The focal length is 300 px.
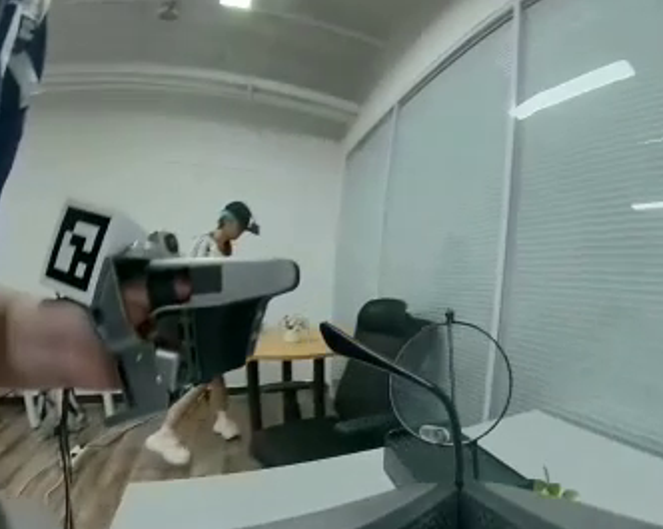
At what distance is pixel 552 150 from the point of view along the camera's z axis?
30.53 inches

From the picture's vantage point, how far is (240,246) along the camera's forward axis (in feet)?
9.812

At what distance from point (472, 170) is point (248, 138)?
2.527 metres

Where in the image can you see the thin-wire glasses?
[450,380]

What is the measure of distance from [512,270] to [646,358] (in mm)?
524

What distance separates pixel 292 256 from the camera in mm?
3018

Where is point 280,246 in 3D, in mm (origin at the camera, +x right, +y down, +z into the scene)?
(-472, -169, 3020)

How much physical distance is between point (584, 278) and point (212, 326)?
0.829 m

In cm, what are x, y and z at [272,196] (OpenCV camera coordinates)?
(-56.3, -63.7, 307.6)

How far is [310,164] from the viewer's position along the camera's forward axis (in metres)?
3.149

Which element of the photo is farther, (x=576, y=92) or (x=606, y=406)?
(x=576, y=92)

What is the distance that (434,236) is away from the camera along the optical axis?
1.371 metres

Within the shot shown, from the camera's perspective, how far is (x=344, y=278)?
8.803 ft

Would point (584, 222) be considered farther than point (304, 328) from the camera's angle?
No

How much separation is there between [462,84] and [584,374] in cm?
139.6

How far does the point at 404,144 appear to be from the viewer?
1.840 meters

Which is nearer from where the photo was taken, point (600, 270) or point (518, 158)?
point (600, 270)

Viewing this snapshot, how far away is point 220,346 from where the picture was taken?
0.266 metres
